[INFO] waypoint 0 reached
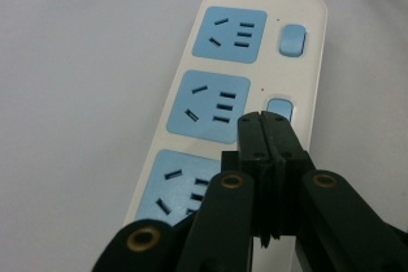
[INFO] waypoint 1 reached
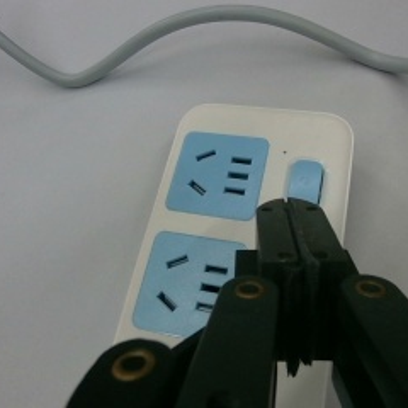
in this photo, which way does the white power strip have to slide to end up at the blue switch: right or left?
right

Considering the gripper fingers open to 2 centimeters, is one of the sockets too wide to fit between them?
Yes

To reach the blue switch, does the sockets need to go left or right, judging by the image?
right

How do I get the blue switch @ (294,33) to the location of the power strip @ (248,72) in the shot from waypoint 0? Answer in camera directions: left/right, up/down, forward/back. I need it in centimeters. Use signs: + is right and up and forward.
[-2.4, -2.1, -0.5]

